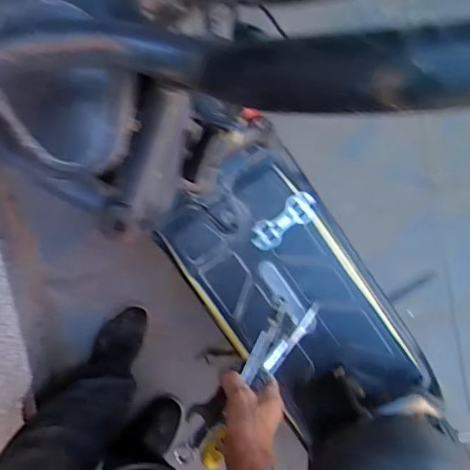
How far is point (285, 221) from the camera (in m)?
0.777
